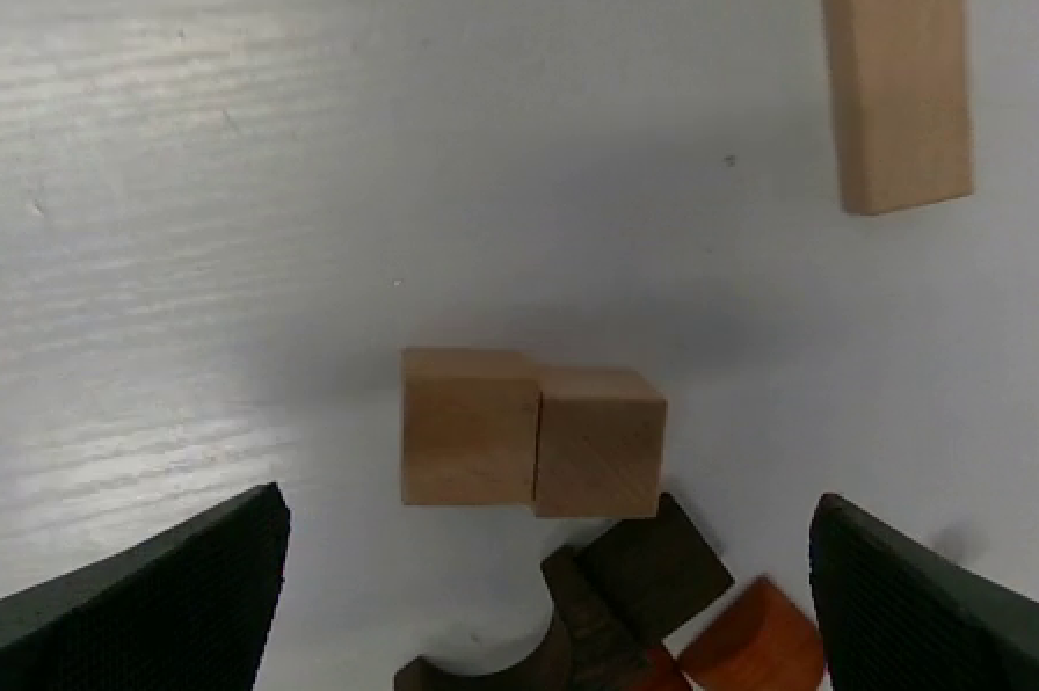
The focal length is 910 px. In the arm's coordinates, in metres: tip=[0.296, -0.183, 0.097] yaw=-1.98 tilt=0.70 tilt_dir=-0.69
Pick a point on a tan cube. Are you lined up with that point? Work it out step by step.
Tan cube: at (471, 402)
Going straight down, the gripper lands at: (499, 423)
Gap right in the picture ≈ -0.007 m
Gap up in the picture ≈ 0.006 m
Picture right, in the arm's axes = (cos(yaw), sin(yaw)) = (cos(-1.98), sin(-1.98)) = (-0.398, -0.917)
Picture up, in the arm's axes = (-sin(yaw), cos(yaw)) = (0.917, -0.398)
Move = gap right × picture right + gap up × picture up = -0.007 × (-0.398, -0.917) + 0.006 × (0.917, -0.398) = (0.008, 0.004) m
New position = tip + move = (0.296, -0.183) + (0.008, 0.004) = (0.304, -0.179) m
Distance to move = √(0.008² + 0.004²) = 0.009 m
Lined up (within 0.02 m)? 0.009 < 0.02, so yes
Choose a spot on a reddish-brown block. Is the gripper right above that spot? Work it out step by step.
Reddish-brown block: at (759, 657)
Going straight down, the gripper lands at: (499, 423)
Gap right in the picture ≈ 0.072 m
Gap up in the picture ≈ -0.073 m
Picture right, in the arm's axes = (cos(yaw), sin(yaw)) = (cos(-1.98), sin(-1.98)) = (-0.398, -0.917)
Picture up, in the arm's axes = (-sin(yaw), cos(yaw)) = (0.917, -0.398)
Move = gap right × picture right + gap up × picture up = 0.072 × (-0.398, -0.917) + (-0.073) × (0.917, -0.398) = (-0.096, -0.037) m
New position = tip + move = (0.296, -0.183) + (-0.096, -0.037) = (0.200, -0.220) m
Distance to move = √((-0.096)² + (-0.037)²) = 0.103 m
Lined up (within 0.02 m)? 0.103 ≥ 0.02, so no
